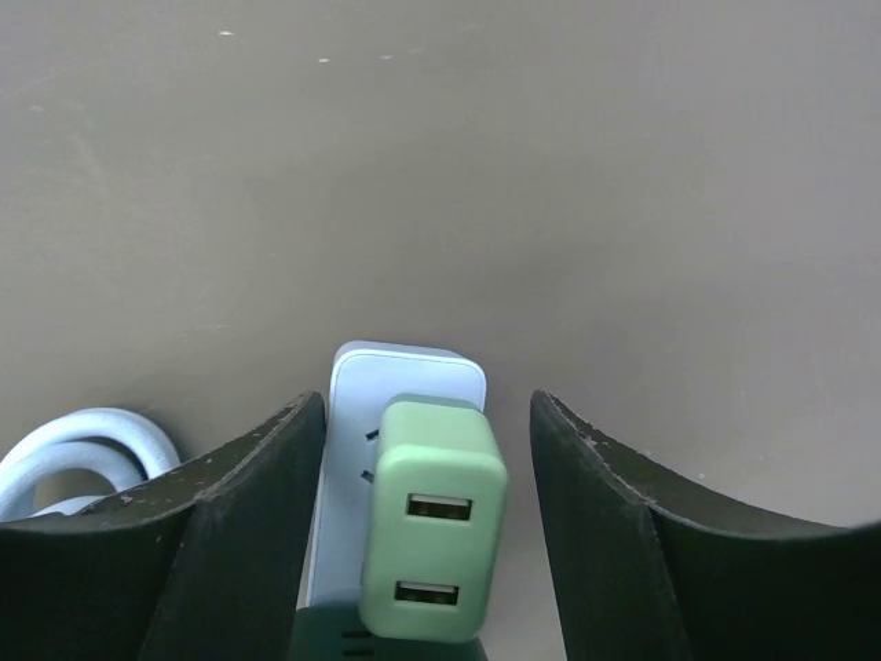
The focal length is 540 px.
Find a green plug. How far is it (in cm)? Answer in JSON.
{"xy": [442, 475], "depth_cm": 12.0}
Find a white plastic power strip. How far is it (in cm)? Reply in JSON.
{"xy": [375, 372], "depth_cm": 15.0}
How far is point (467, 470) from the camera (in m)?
0.121
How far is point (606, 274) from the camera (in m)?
0.184
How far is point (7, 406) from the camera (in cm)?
15.3
